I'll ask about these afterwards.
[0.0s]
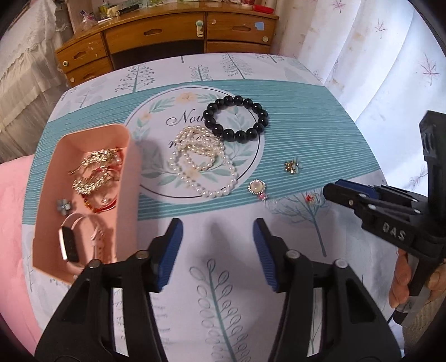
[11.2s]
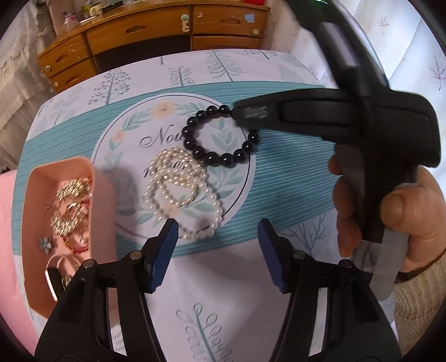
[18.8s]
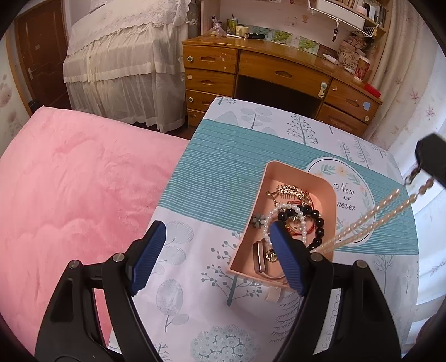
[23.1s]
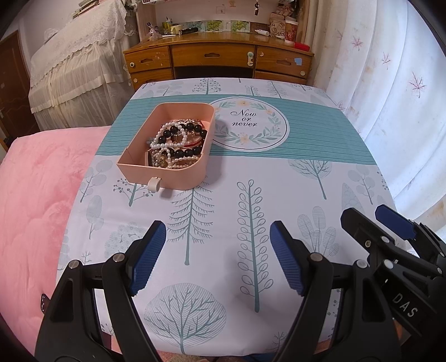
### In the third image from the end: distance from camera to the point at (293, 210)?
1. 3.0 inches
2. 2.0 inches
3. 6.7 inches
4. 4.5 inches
3

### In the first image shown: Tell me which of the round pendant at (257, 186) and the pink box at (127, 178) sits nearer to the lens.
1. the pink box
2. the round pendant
1

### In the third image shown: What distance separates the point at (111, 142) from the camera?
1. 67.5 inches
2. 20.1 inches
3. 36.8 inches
2

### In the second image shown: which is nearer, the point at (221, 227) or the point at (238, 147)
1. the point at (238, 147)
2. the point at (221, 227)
2

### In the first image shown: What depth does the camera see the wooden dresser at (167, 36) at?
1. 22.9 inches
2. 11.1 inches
1

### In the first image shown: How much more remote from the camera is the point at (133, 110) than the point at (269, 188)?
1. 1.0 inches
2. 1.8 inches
2

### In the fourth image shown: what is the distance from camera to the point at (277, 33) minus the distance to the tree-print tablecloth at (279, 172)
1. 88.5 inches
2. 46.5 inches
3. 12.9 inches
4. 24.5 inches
4

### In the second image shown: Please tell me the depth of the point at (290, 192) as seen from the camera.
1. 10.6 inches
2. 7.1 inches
2

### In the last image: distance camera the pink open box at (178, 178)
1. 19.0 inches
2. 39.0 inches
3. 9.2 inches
3

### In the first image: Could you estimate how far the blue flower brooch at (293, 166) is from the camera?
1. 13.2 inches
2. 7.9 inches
2

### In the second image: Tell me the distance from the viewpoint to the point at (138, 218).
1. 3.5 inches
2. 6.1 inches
2

